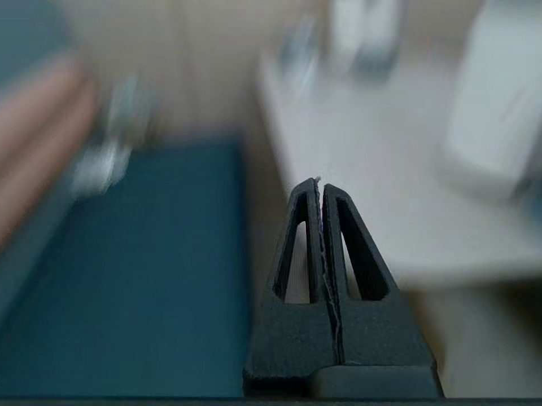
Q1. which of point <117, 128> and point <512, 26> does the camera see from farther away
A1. point <117, 128>

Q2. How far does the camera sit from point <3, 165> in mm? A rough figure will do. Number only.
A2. 793

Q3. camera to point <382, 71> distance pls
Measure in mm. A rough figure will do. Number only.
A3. 1126

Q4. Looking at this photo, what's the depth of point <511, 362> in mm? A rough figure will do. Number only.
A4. 1169

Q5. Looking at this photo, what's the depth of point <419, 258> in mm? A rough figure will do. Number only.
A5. 443

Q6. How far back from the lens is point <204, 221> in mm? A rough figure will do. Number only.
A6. 1023

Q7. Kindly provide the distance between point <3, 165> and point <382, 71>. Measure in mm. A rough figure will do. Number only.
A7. 1015

